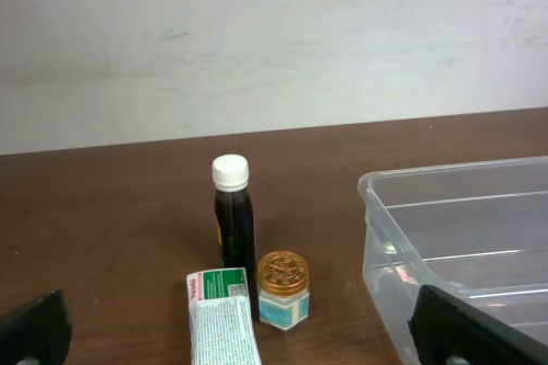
More than 3 inches wide: is that true of the small gold-lidded jar near 283,269? Reply YES or NO.
NO
Please determine how far apart the dark bottle near 229,167 and the small gold-lidded jar near 283,269 are. (Unit: inches) Number only.
3.5
